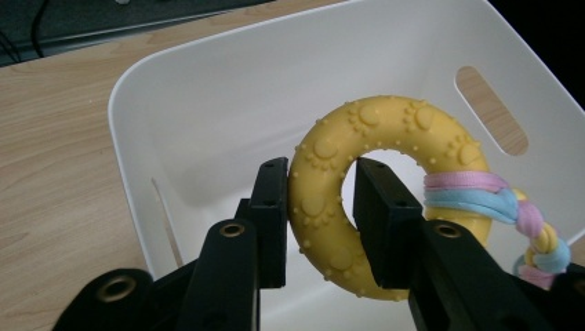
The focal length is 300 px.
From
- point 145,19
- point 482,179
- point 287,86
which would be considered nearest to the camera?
point 482,179

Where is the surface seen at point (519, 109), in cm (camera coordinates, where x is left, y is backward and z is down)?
(-16.5, -21.6, -4.1)

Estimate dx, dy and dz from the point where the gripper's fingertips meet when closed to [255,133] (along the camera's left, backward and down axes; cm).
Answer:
(4.3, -16.2, -3.7)

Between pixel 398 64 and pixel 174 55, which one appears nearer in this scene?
pixel 174 55

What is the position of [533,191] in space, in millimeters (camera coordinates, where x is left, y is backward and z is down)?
(-180, -222, 19)

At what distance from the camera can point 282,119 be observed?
0.900 feet

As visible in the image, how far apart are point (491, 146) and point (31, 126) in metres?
0.417

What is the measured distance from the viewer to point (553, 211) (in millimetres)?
199

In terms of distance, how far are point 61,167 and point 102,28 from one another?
1.092m

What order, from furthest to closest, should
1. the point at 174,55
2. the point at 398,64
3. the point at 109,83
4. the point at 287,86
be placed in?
the point at 109,83
the point at 398,64
the point at 287,86
the point at 174,55

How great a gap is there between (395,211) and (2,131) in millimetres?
363

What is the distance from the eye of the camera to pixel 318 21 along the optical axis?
192 mm

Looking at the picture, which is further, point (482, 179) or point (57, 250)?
point (57, 250)

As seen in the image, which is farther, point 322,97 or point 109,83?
point 109,83

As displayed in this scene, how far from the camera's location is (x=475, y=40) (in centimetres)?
22.7

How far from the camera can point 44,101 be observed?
0.294 meters

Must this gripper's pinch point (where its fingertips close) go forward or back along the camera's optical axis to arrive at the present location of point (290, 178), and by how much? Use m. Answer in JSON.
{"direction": "back", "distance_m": 0.027}

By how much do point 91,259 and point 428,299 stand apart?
0.276 meters

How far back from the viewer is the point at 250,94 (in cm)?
22.2

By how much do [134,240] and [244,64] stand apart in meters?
0.182

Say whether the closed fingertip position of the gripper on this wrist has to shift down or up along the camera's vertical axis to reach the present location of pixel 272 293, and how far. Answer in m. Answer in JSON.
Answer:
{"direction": "down", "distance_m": 0.103}

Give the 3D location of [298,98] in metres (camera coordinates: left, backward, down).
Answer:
(-0.005, -0.257, -0.058)

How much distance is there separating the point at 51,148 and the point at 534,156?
408 millimetres

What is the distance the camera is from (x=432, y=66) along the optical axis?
0.269 metres

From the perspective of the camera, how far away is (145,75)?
0.523 feet

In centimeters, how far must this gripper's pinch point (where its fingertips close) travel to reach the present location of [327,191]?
3.2

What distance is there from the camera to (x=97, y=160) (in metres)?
0.280
